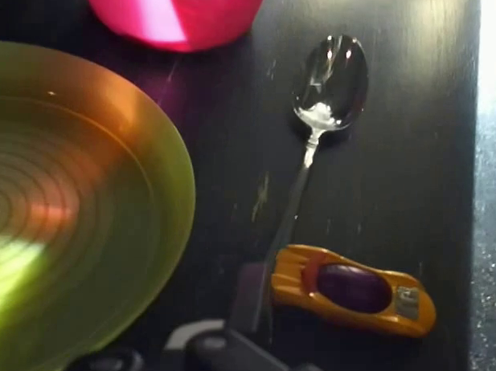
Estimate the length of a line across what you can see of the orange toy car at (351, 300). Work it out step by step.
Actual size ~ 2.8 cm
Edge pixels: (344, 325), (363, 265)
Apparent size = sqrt((363 - 344)**2 + (325 - 265)**2) = 63 px
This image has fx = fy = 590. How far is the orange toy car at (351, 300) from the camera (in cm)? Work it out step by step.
Distance = focal length * actual size / apparent size = 590 * 2.8 / 63 = 26.2 cm
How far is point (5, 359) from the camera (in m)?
0.220
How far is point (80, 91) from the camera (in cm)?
29.5
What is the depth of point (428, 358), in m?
0.258
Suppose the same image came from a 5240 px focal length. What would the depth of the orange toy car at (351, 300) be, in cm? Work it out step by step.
Distance = focal length * actual size / apparent size = 5240 * 2.8 / 63 = 232.9 cm
